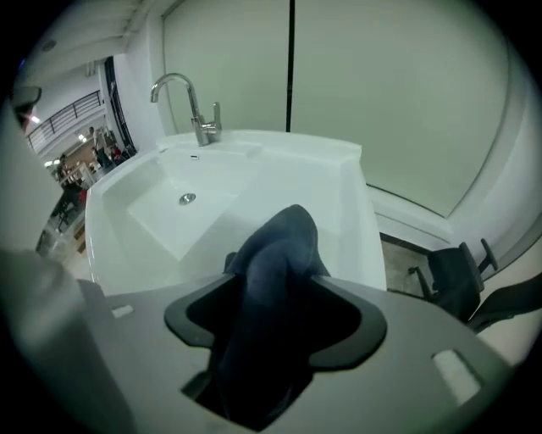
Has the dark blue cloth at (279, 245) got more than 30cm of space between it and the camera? no
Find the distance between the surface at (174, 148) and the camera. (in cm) 42.2
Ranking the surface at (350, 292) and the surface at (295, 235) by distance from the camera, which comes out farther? surface at (295, 235)
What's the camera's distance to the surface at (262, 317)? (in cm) 8.5
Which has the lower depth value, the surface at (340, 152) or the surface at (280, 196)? surface at (280, 196)
